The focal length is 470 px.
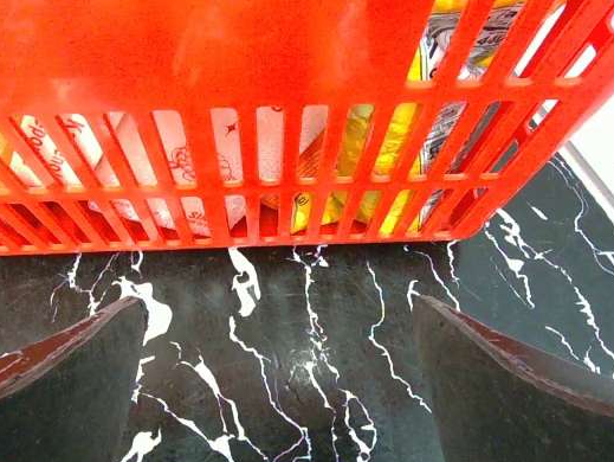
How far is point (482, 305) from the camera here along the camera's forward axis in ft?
0.769

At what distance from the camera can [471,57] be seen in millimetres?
140

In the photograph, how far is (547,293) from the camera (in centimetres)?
23.9

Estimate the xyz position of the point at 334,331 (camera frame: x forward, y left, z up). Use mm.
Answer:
(224, -13, -49)

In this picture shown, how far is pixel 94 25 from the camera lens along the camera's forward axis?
4.61 inches

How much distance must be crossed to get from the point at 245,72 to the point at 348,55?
0.029 meters

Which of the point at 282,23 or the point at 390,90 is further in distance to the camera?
the point at 390,90

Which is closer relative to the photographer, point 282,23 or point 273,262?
point 282,23

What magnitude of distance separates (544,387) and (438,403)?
0.169 feet

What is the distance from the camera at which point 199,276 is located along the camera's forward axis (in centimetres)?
23.7

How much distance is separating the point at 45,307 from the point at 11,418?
174mm

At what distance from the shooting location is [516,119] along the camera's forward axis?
157 millimetres

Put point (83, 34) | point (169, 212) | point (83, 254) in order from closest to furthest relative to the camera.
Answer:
point (83, 34), point (169, 212), point (83, 254)

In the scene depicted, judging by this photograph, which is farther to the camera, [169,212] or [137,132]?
[169,212]

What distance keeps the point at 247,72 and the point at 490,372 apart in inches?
3.94

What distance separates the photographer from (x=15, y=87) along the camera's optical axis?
133mm

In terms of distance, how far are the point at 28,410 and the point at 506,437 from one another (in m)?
0.088

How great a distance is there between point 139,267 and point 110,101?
11.8 cm

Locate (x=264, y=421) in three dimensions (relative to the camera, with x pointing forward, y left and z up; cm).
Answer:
(19.9, 1.9, -8.4)

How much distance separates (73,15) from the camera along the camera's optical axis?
4.51 inches

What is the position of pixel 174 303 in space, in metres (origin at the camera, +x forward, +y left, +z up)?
(0.228, 0.066, -0.037)

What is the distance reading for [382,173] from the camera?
0.189m

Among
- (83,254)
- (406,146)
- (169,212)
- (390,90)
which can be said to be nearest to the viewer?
(390,90)
